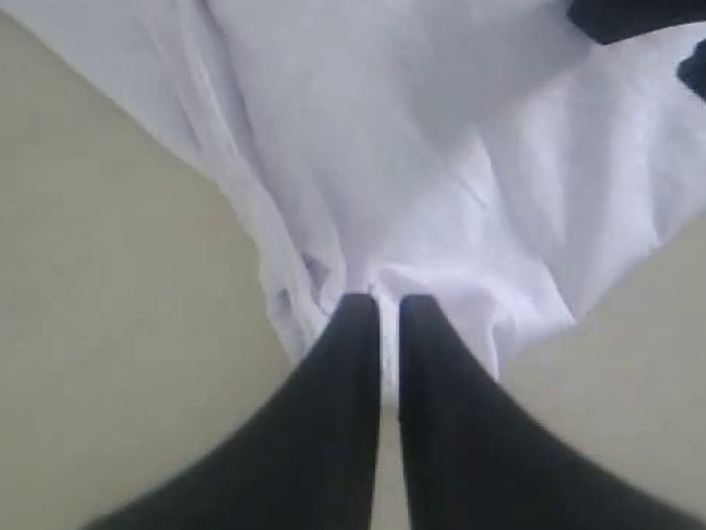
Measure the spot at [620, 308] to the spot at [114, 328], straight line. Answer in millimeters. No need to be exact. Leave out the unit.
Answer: 207
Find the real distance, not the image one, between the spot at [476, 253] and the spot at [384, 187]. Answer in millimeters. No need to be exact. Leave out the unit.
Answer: 47
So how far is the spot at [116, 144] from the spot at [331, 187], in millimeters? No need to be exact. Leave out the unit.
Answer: 88
